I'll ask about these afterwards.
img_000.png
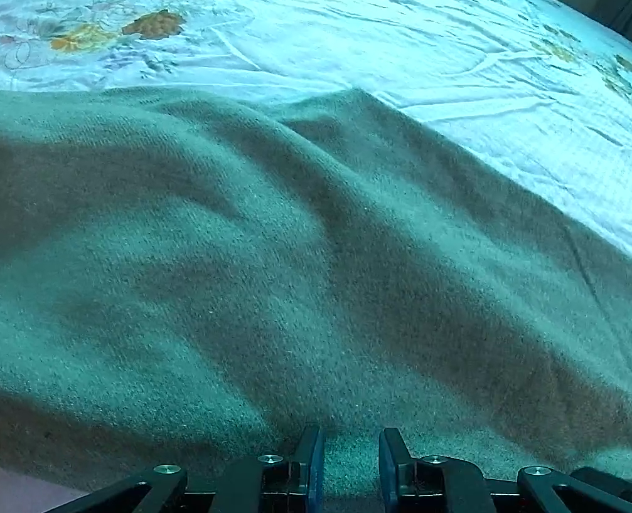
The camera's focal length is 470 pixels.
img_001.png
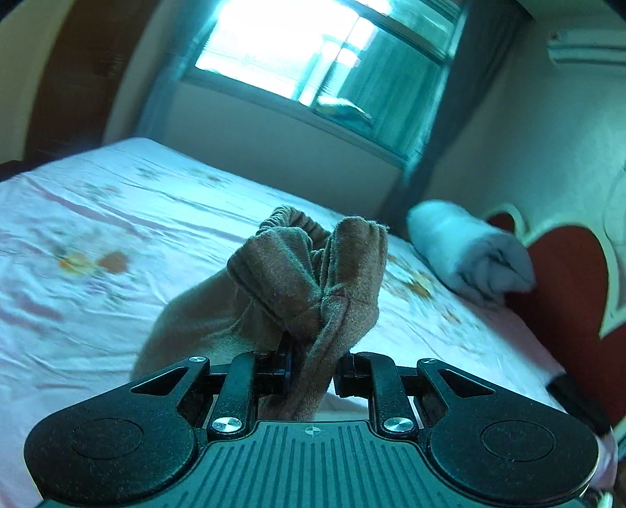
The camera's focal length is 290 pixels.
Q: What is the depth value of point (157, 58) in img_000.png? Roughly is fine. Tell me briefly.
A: Estimated at 35 cm.
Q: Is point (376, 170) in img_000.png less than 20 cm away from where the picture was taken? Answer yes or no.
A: no
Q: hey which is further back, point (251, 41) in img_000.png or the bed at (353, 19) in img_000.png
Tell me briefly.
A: Probably the bed at (353, 19) in img_000.png.
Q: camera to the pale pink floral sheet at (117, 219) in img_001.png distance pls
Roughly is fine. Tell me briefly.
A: 50 cm.
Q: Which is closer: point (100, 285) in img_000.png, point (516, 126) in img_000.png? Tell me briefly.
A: Closer: point (100, 285) in img_000.png
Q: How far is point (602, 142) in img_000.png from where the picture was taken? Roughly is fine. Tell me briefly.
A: I'd say 45 cm.
